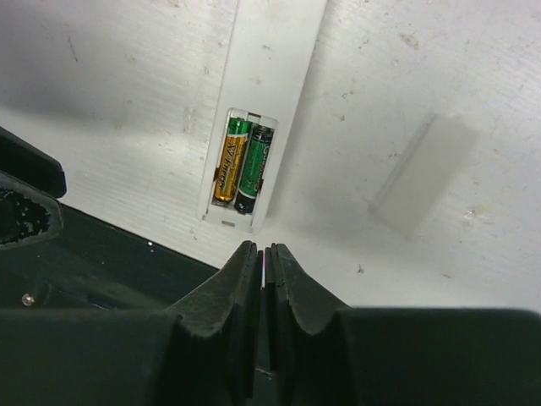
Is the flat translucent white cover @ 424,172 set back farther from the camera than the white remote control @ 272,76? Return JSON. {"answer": true}
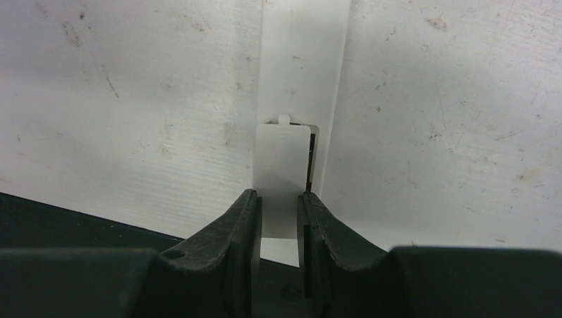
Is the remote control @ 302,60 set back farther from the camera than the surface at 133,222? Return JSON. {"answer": false}
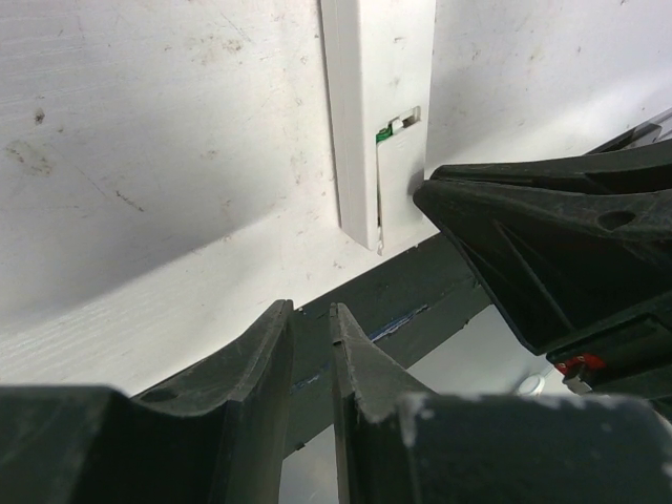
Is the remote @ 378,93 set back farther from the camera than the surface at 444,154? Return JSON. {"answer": false}
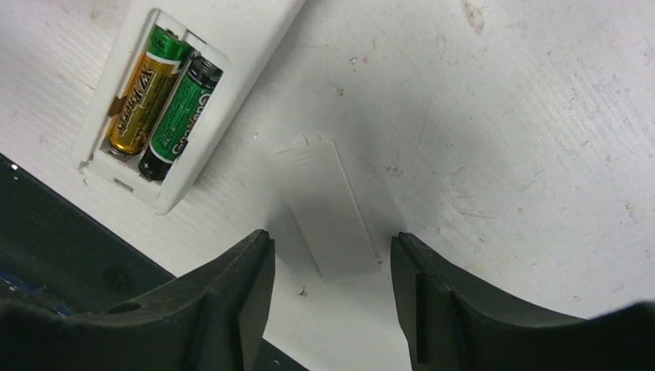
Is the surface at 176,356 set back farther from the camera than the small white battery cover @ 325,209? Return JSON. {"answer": false}
